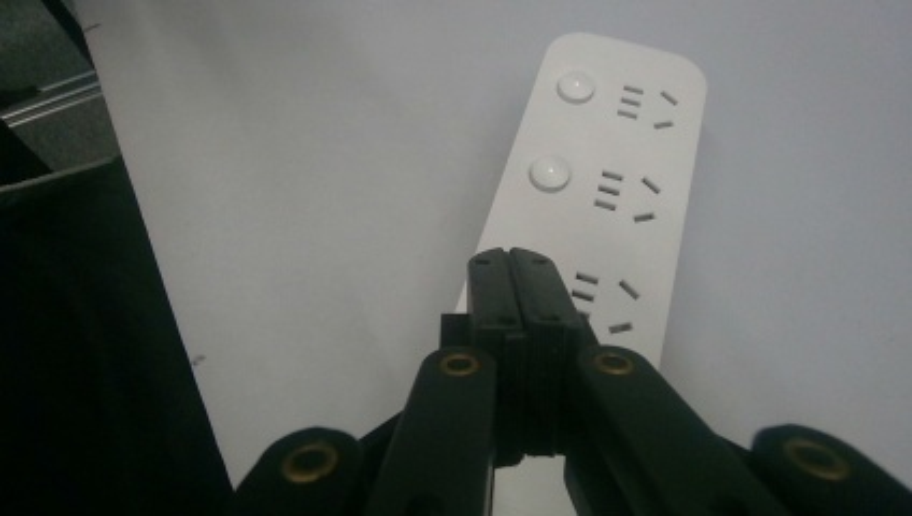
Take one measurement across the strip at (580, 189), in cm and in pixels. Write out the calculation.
Physical span ~ 6.6 cm
Edges: (505, 171), (685, 214)
Span in the image = sqrt((685 - 505)**2 + (214 - 171)**2) = 185 px
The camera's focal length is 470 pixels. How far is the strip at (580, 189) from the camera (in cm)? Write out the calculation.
Distance = focal length * physical span / span in the image = 470 * 6.6 / 185 = 16.8 cm
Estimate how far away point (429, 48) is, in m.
0.238
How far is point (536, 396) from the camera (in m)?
0.073
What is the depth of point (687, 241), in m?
0.197
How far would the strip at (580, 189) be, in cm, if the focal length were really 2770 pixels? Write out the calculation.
Distance = focal length * physical span / span in the image = 2770 * 6.6 / 185 = 98.8 cm
